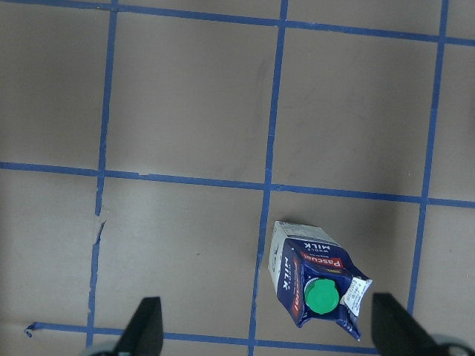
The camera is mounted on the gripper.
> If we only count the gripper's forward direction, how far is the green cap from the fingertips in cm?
approximately 16.0 centimetres
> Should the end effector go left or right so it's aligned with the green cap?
right
